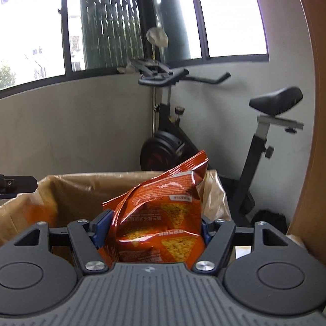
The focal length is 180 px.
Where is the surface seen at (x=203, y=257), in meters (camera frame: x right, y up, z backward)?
(0.015, -0.035, -0.062)

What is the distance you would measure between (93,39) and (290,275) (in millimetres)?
1611

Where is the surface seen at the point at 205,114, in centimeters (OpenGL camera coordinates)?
(27.2, 31.2, -116.2)

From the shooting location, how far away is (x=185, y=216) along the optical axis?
0.366 feet

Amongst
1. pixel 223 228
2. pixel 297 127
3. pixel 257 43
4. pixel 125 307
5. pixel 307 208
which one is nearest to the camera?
pixel 125 307

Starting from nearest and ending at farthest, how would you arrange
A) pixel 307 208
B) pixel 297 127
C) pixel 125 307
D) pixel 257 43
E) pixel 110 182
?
1. pixel 125 307
2. pixel 110 182
3. pixel 307 208
4. pixel 297 127
5. pixel 257 43

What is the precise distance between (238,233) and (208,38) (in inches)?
54.52

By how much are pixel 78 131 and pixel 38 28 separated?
32.96 inches

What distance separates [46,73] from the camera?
965 millimetres

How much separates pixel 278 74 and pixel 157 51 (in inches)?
39.16

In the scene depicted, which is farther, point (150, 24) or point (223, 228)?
point (150, 24)

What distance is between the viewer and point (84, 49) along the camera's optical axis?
1.14 metres

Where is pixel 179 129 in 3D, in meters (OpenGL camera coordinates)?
(0.089, 0.181, -1.010)

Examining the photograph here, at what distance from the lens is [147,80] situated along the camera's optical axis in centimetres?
79.4

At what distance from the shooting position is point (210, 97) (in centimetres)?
108.5

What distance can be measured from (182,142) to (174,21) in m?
1.07

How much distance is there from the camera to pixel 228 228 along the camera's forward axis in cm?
8.6

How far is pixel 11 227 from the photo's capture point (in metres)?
0.19

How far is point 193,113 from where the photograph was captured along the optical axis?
1.23 m

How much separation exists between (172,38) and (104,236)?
1599 millimetres

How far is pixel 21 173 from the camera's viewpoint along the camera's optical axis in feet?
2.86

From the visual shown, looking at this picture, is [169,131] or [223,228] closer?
[223,228]

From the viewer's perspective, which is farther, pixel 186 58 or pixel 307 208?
pixel 186 58
